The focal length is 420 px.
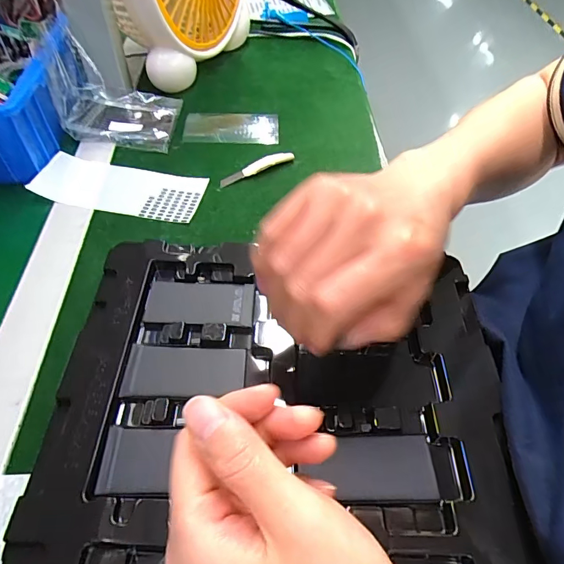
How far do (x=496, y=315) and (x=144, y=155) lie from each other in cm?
37.9

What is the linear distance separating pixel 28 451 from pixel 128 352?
0.09 metres

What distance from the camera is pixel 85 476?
0.751 ft

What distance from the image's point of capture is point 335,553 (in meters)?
0.13

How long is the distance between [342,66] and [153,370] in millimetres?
504

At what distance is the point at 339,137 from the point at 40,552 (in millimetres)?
448

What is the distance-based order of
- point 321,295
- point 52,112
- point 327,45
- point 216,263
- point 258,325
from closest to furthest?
1. point 321,295
2. point 258,325
3. point 216,263
4. point 52,112
5. point 327,45

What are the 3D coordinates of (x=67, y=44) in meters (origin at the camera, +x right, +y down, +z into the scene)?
(-0.219, -0.242, 0.426)

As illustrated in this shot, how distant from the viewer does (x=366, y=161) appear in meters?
0.45

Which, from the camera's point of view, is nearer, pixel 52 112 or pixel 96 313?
pixel 96 313

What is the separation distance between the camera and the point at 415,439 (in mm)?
248

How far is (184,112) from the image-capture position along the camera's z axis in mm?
498

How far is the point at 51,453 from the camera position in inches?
9.21

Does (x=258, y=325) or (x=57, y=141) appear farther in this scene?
(x=57, y=141)

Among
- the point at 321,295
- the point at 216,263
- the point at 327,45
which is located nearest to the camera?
the point at 321,295

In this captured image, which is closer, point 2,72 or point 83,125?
point 2,72

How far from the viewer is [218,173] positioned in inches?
17.17

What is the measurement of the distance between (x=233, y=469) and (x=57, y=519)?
13.2 cm

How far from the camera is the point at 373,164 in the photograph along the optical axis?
0.45 m

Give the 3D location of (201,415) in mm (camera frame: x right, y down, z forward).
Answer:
(-31, 51, 159)

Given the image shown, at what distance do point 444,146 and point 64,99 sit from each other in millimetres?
377

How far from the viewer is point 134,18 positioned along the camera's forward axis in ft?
1.52

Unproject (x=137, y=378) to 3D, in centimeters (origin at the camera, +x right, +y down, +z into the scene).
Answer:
(-9.2, 6.1, 26.6)
